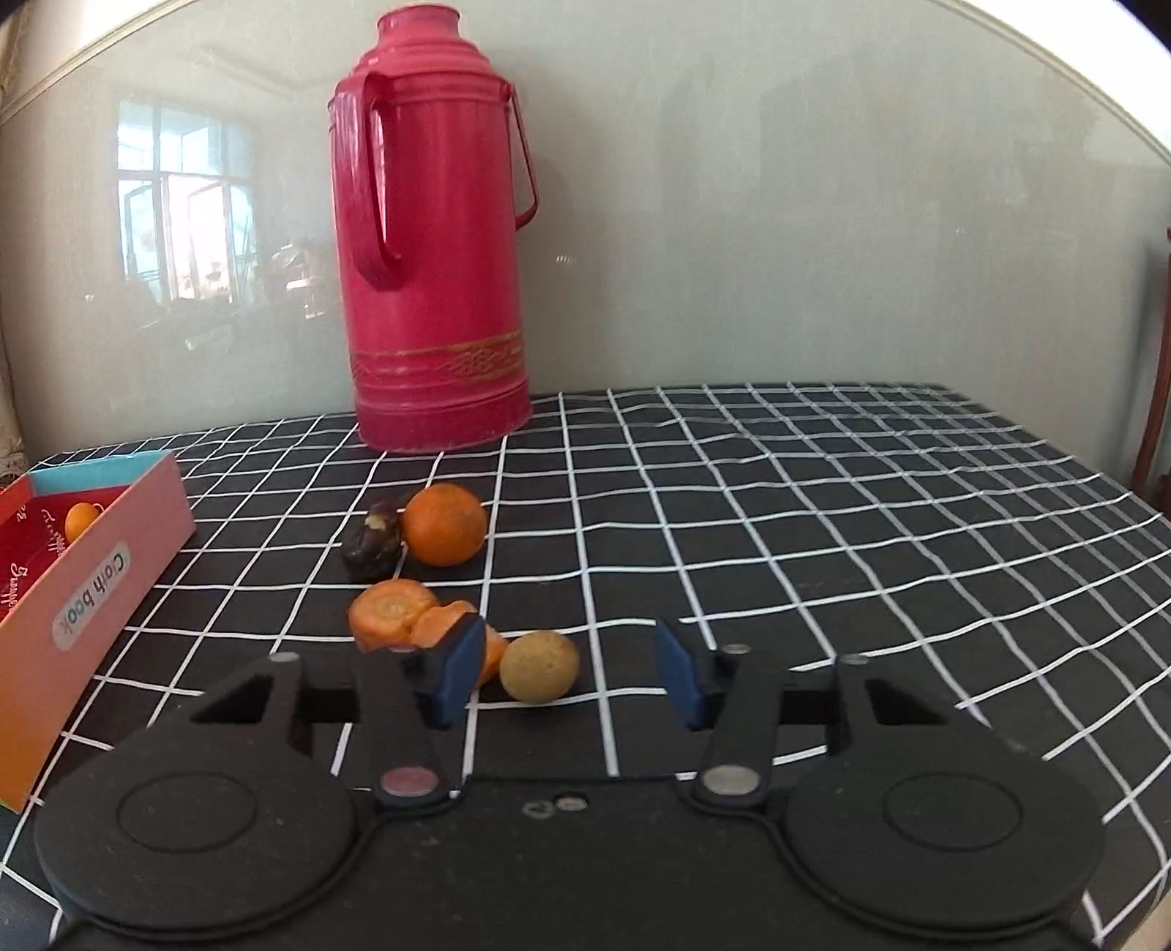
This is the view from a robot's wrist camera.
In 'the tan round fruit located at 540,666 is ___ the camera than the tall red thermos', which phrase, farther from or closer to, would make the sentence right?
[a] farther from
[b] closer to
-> [b]
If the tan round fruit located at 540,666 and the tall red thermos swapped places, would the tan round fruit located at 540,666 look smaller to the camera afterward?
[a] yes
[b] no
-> [a]
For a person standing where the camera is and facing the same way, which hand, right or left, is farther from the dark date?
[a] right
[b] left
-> [a]
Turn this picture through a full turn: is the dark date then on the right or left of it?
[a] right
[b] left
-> [b]
